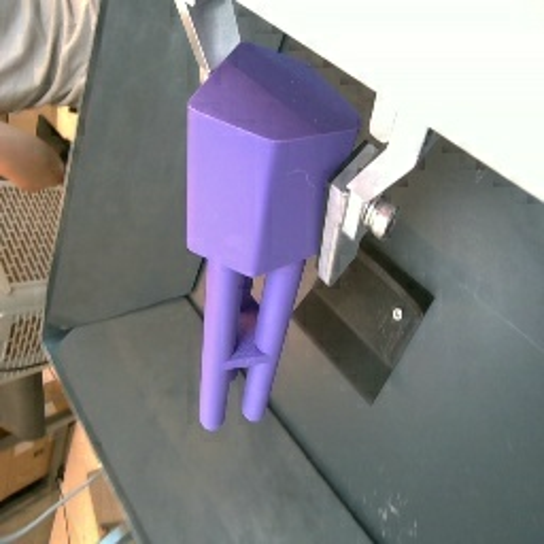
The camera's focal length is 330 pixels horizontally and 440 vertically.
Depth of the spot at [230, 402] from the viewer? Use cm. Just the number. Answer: 48
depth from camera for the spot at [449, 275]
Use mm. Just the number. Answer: 343
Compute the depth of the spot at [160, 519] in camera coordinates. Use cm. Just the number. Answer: 43
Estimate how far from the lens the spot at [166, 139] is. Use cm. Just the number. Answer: 45
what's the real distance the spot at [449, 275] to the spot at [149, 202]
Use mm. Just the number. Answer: 396
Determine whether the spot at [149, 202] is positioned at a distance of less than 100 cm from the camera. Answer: Yes
